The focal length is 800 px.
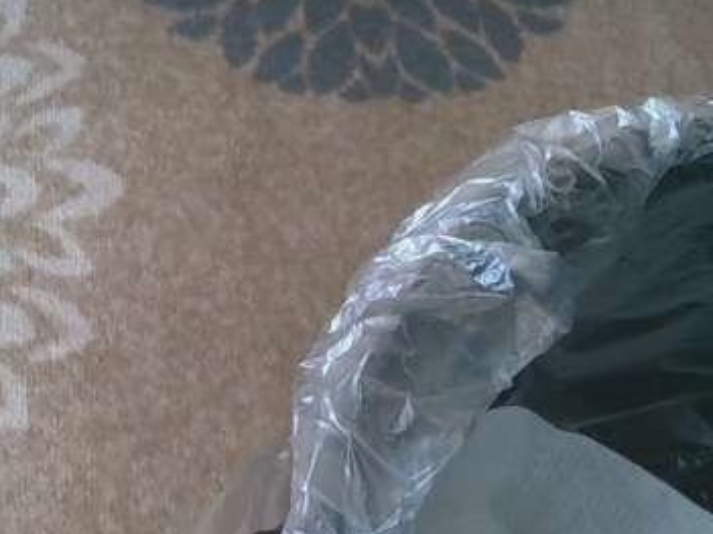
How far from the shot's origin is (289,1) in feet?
1.90

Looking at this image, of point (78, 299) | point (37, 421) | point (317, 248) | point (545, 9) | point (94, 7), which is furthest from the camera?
point (545, 9)

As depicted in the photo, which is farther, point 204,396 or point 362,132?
point 362,132

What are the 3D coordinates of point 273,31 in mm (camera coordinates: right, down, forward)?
(-58, -160, 565)

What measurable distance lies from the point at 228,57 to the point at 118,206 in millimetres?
135

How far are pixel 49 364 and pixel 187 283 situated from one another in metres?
0.09

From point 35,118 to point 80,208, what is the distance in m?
0.07

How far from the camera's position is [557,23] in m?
0.62

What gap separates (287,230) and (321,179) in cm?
4.4

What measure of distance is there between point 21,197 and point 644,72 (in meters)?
0.44

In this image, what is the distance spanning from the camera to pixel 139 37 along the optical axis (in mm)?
538

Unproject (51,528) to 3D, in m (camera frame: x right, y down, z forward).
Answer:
(-0.158, 0.136, 0.389)

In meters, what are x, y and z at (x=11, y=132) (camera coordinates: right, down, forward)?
(-0.214, -0.084, 0.486)

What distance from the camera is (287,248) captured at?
1.618ft

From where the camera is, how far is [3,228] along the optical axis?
1.500 feet

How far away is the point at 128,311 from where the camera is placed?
1.482ft

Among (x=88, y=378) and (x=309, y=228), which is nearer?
(x=88, y=378)

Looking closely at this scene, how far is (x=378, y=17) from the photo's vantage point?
589 millimetres

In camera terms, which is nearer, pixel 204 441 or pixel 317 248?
pixel 204 441

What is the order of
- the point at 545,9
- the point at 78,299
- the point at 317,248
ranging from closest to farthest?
1. the point at 78,299
2. the point at 317,248
3. the point at 545,9

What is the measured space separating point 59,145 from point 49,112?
0.082ft

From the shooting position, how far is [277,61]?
55.4 cm

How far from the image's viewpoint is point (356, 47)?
0.57 meters
